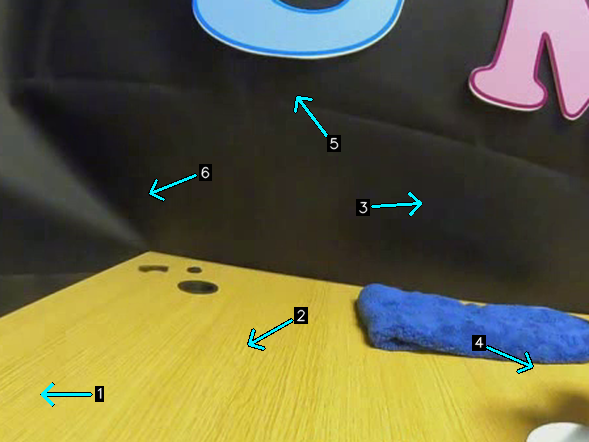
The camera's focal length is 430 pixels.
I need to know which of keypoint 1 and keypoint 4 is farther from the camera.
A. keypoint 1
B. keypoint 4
B.
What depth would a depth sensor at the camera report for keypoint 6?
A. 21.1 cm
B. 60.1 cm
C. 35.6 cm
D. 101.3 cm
B.
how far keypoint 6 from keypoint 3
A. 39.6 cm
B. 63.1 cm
A.
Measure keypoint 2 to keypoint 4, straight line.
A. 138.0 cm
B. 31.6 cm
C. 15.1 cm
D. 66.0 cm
B.
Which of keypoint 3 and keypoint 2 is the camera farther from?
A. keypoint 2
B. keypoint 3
B.
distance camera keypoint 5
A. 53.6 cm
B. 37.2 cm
A.
